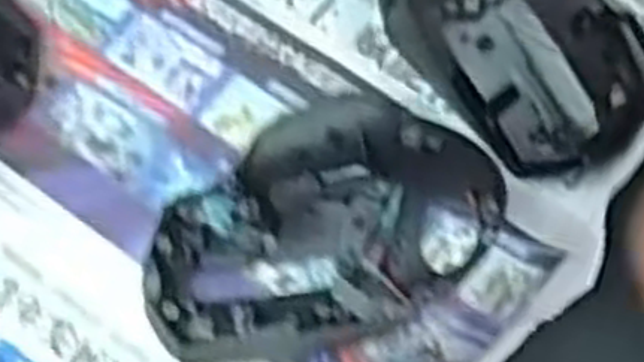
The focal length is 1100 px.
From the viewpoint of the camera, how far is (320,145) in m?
0.354

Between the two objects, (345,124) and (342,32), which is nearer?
(345,124)

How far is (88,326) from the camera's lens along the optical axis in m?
0.368

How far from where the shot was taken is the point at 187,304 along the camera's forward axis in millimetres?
355

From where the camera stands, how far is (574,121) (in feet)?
1.182

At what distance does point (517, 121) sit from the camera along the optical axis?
14.29 inches

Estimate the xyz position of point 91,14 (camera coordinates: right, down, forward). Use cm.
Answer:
(-8.5, -6.2, 41.5)

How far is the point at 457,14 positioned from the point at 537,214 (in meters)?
0.073

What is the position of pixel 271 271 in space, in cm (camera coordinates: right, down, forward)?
(-1.7, 3.0, 36.9)

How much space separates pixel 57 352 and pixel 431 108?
0.494 ft

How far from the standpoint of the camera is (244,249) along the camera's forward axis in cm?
37.1

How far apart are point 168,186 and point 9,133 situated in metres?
0.062

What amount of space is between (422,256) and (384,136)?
0.044 m

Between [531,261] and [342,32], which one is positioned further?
[342,32]

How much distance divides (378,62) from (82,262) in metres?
0.124

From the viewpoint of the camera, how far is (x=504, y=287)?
13.96 inches

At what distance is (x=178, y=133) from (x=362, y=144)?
7.6 cm

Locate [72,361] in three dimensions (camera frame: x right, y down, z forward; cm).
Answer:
(-8.1, 5.8, 36.4)

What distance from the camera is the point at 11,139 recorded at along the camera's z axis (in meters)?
0.398

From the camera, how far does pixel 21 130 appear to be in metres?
0.400
